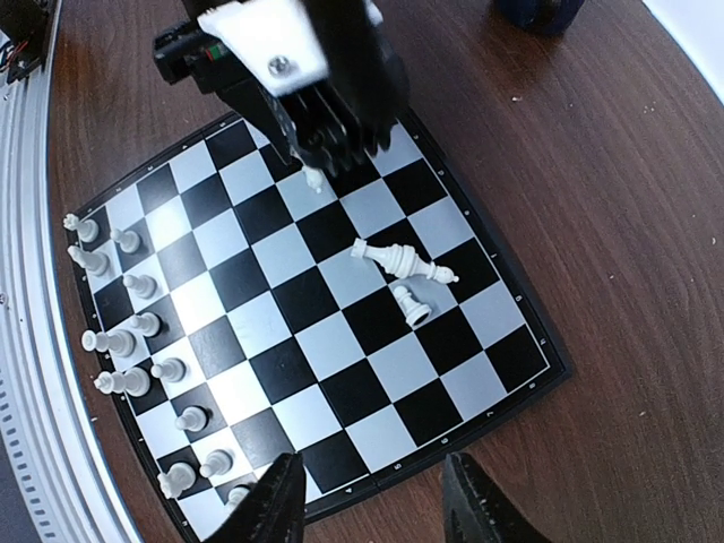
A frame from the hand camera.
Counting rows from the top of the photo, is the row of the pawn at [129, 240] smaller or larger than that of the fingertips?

Smaller.

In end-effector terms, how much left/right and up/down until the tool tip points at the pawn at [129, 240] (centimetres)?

16.9 centimetres to the left; 1.2 centimetres up.

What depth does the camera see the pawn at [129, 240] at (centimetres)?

23.3 centimetres.

